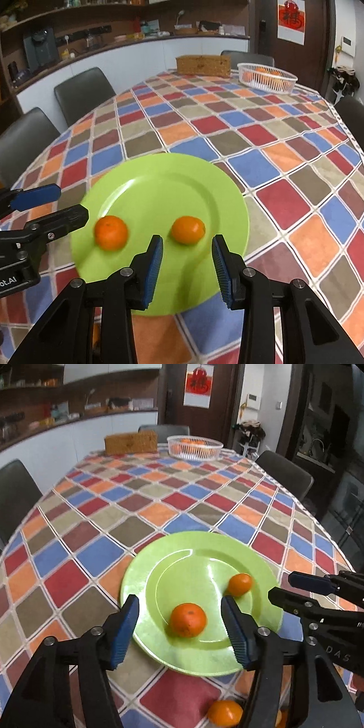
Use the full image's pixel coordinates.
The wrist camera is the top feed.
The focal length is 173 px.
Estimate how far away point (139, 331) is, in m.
0.127
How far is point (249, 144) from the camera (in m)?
0.300
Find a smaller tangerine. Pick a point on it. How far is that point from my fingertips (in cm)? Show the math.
Where the fingertips would meet: pixel (189, 240), depth ≈ 12.9 cm
Smaller tangerine: pixel (188, 230), depth ≈ 17.1 cm
Ahead = object depth − fingertip depth = 17.1 − 12.9 = 4.2 cm
Right of the fingertips ≈ 0.0 cm
Down from the fingertips ≈ 0.1 cm
Total distance = √(ahead² + right² + down²) = √(4.2² + 0.0² + 0.1²) = 4.2 cm
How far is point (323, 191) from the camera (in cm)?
22.1
